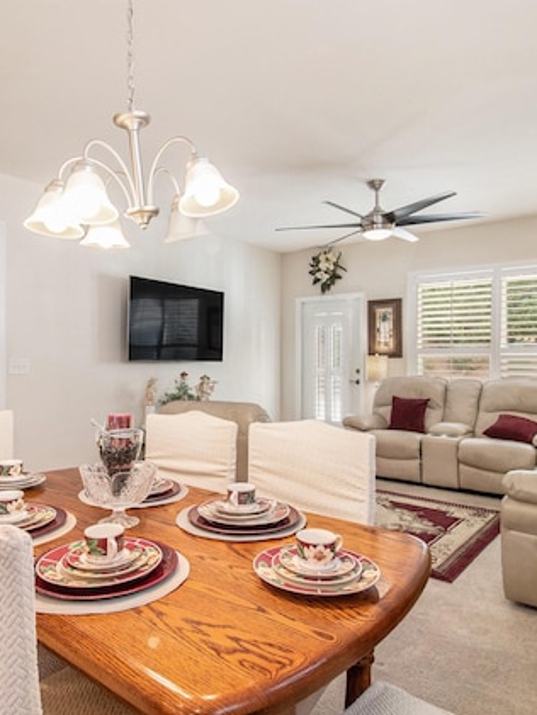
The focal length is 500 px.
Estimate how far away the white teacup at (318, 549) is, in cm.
105.1
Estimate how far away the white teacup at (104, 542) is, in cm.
105.8
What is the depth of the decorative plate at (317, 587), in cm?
100.6
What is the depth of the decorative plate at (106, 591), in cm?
98.7
